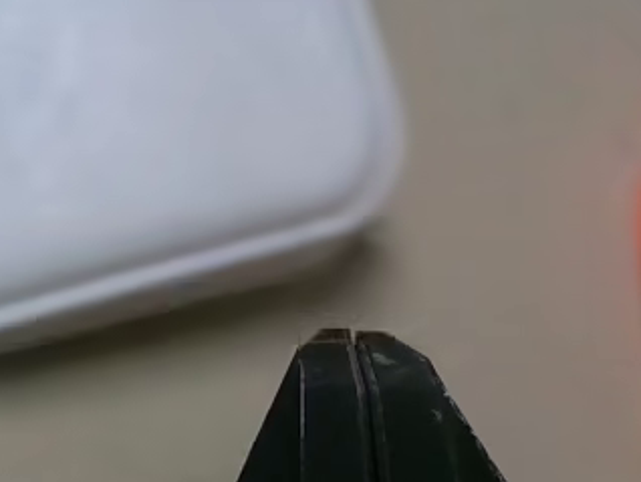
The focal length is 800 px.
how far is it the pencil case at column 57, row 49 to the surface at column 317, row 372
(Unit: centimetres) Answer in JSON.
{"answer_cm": 8.2}
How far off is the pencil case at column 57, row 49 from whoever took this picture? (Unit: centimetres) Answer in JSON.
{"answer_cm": 14.4}
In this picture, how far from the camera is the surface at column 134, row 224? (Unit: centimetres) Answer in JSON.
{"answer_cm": 13.0}
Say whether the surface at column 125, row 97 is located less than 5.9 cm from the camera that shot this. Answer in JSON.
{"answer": false}
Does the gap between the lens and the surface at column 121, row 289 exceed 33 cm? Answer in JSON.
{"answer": false}
